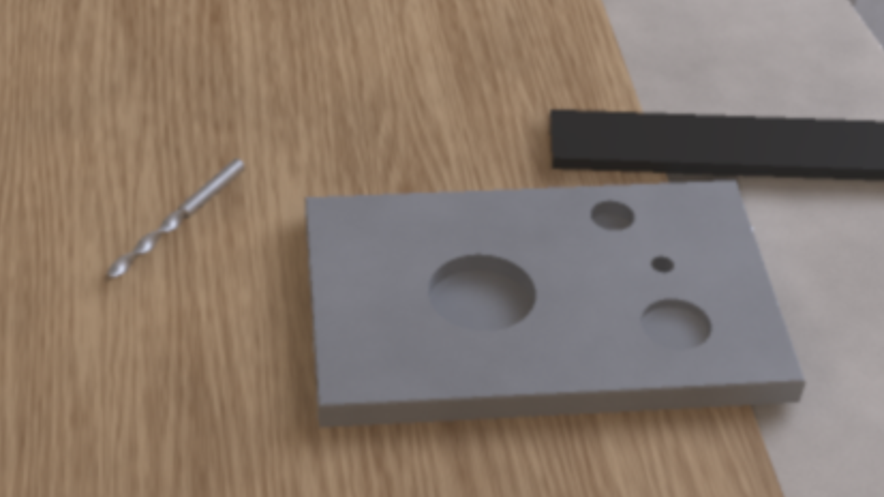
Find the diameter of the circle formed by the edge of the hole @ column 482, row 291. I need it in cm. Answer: 3.1
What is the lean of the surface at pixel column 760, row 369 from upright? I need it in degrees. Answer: 90
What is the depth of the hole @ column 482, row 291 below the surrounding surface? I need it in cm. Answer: 0.6
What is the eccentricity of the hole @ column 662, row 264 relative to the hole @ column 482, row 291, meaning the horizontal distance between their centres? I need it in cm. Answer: 5.5
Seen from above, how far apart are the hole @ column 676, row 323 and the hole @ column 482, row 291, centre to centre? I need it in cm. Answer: 5.6
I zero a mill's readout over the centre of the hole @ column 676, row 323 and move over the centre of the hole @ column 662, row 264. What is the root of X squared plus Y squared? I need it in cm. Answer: 2.4
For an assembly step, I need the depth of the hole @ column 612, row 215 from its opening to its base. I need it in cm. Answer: 0.5
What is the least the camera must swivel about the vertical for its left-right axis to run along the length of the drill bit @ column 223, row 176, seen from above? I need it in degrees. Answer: 57
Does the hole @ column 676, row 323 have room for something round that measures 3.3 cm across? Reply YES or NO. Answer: NO
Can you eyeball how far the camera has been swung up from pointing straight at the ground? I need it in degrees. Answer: 47
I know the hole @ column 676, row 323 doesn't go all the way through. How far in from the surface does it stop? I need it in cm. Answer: 0.3
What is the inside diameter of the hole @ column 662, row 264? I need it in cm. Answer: 0.7
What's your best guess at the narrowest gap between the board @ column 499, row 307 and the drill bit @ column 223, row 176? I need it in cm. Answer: 2.8
